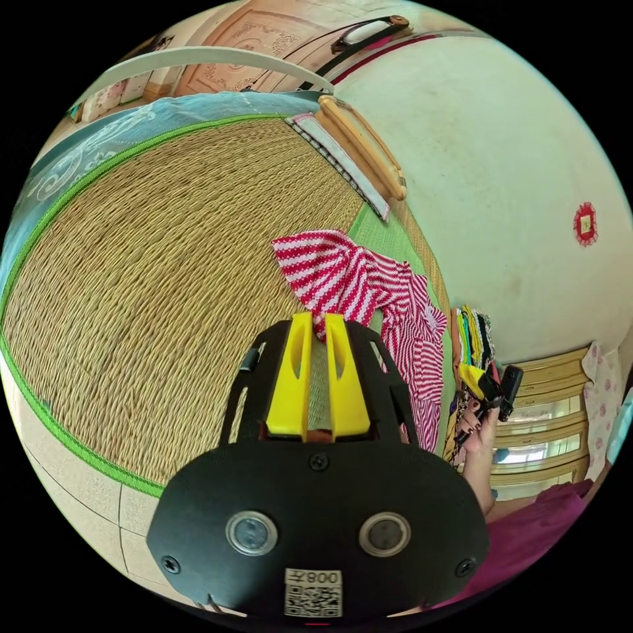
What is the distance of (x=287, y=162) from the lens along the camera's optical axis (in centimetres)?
21.5

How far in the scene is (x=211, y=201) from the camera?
0.445 ft

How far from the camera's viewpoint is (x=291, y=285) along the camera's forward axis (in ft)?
0.62

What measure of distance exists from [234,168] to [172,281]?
0.495 ft

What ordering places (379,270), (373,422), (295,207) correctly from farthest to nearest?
(379,270)
(295,207)
(373,422)

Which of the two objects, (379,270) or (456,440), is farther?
(456,440)

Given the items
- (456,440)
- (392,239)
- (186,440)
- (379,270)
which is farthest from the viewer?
(456,440)

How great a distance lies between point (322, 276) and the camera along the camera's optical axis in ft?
0.69

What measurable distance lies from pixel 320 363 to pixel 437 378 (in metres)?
0.55

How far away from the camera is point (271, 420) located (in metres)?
0.06

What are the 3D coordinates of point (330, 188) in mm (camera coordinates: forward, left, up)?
(282, -19, 238)

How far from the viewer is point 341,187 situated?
310mm

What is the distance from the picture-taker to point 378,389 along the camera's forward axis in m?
0.07

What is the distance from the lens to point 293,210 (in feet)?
0.69

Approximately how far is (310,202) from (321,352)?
0.693 feet

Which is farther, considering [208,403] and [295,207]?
[295,207]

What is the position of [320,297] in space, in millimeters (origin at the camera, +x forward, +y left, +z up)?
(202, -1, 27)

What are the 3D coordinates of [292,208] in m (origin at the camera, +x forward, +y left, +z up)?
(0.211, 0.036, 0.146)

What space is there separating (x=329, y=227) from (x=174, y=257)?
0.21 m

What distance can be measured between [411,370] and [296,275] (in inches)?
13.41

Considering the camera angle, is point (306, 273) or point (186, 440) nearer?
point (186, 440)

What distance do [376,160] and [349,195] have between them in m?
0.14

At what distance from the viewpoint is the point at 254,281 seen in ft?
0.53
